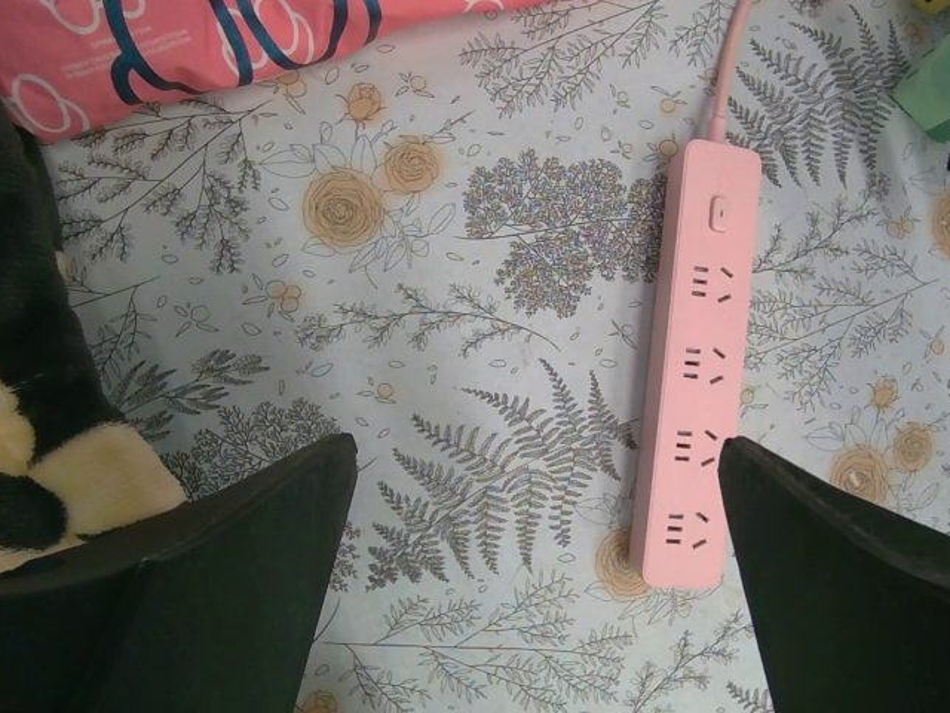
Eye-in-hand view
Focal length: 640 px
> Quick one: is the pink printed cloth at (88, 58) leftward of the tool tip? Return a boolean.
true
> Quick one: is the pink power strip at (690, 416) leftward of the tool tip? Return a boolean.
false
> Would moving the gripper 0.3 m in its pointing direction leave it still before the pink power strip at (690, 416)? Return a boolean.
false
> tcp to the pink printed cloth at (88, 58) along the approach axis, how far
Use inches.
6.9 in
